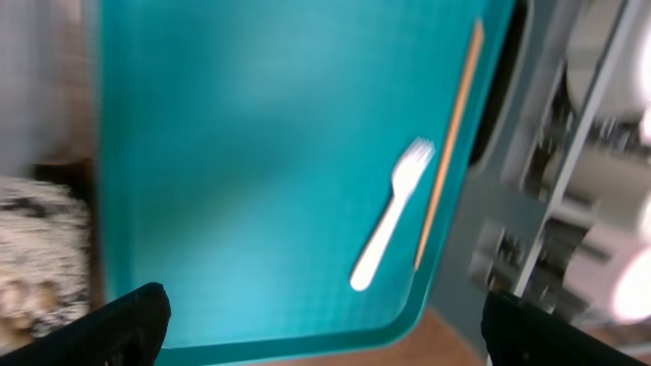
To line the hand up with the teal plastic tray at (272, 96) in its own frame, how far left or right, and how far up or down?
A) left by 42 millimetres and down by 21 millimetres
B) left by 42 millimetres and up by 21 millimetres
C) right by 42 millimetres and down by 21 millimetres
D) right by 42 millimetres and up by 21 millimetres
B) left by 42 millimetres and up by 21 millimetres
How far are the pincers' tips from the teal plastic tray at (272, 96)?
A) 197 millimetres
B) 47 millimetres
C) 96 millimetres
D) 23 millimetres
A) 197 millimetres
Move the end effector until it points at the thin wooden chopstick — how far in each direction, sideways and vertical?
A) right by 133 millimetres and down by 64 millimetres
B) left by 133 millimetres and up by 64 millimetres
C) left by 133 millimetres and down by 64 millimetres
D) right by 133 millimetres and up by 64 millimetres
D) right by 133 millimetres and up by 64 millimetres
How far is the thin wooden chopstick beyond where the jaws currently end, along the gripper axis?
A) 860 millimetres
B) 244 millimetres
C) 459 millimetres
B) 244 millimetres
